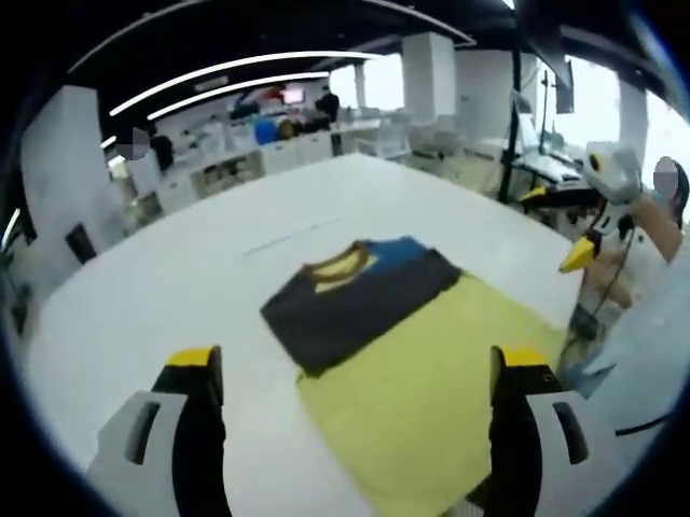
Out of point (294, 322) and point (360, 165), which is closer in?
point (294, 322)

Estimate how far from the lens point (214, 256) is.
approx. 19.5 inches

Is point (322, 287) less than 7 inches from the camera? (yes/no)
no

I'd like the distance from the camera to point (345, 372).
approx. 10.4 inches

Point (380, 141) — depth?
approx. 82.6 inches

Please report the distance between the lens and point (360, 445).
approx. 7.2 inches

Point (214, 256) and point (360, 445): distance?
approx. 20.4 inches

